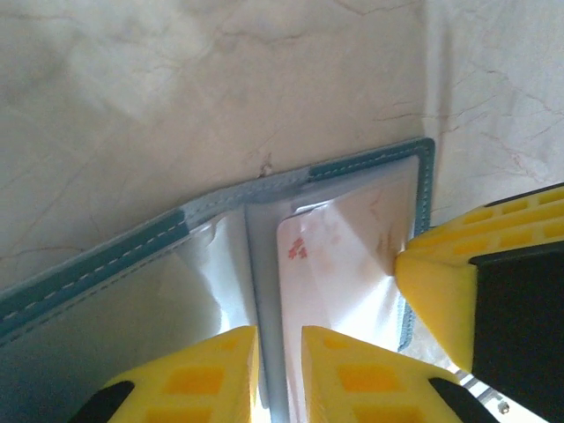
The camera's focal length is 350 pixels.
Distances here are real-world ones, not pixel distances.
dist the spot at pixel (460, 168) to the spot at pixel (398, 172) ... 5.5 centimeters
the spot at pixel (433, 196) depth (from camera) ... 14.6 centimeters
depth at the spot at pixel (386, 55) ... 10.8 centimeters
